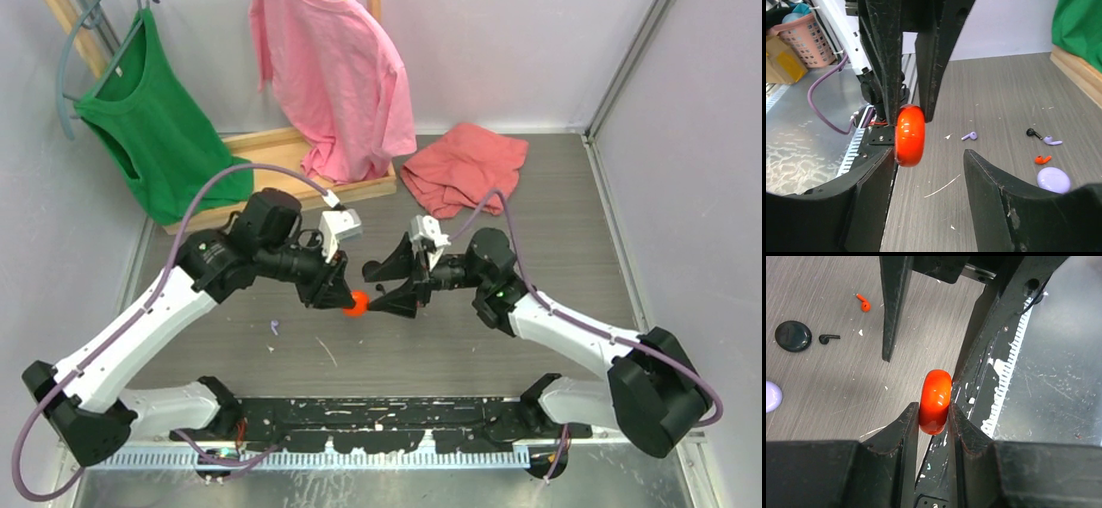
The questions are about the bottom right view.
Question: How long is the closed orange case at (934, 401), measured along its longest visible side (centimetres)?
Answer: 4.7 cm

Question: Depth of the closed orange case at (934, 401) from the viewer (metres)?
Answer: 0.134 m

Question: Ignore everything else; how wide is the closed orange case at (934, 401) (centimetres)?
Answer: 2.0 cm

